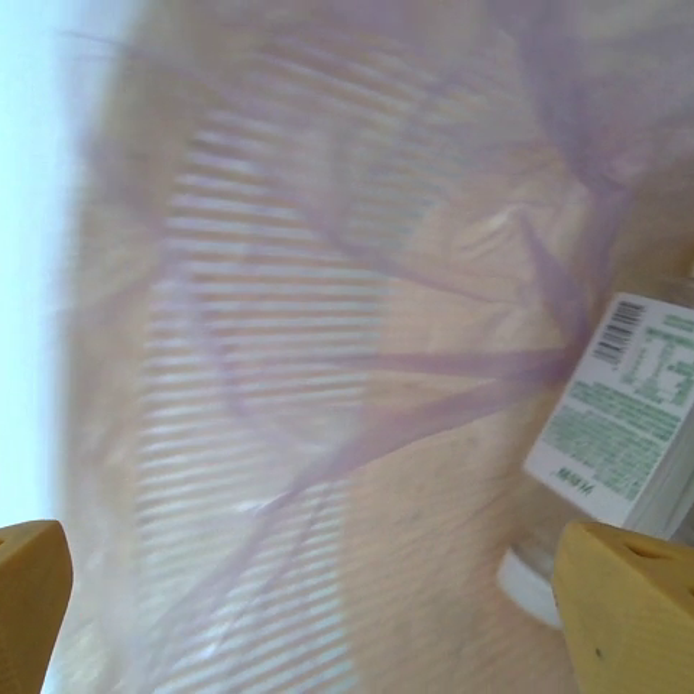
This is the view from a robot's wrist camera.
From the lens, the bag-lined bin at (326, 376) is about 19 cm away.
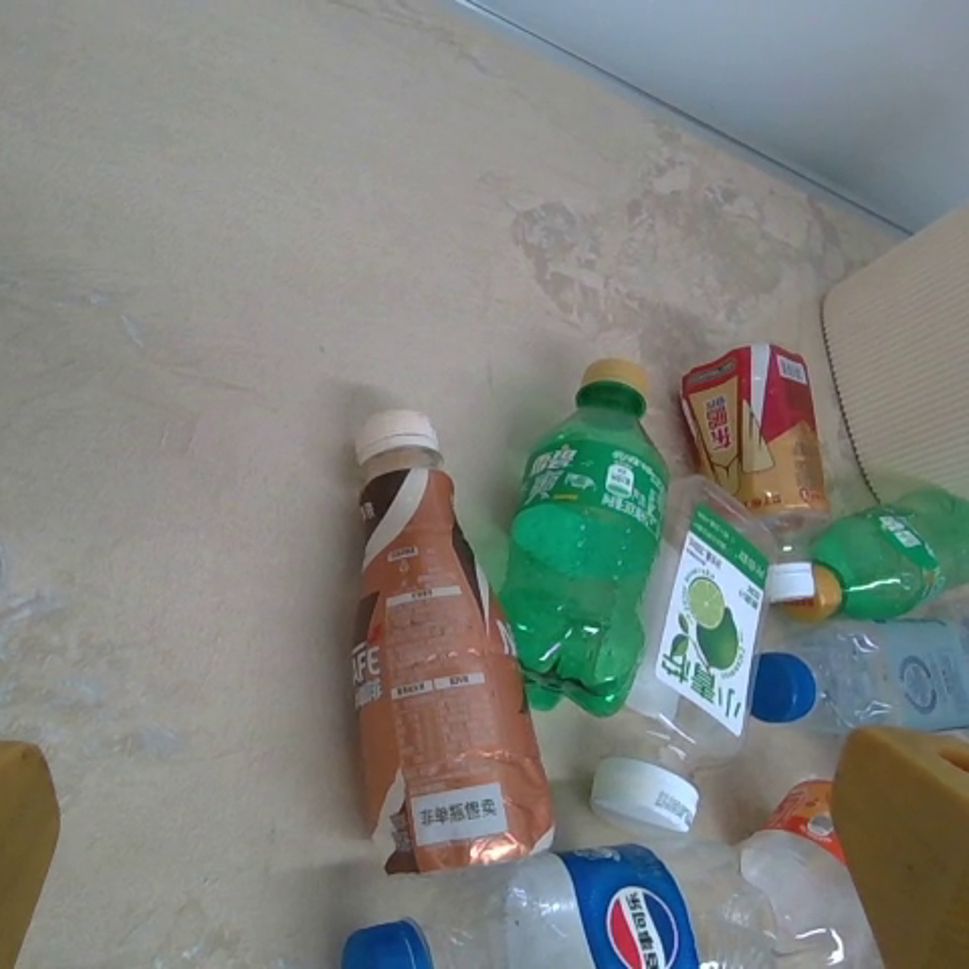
From the lens, the green bottle at (582, 548) is about 30 cm away.
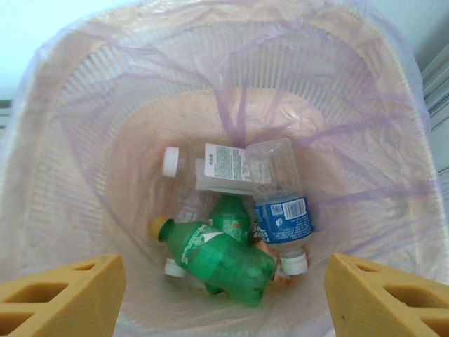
From the lens, the bin at (70, 140) is about 21 cm away.
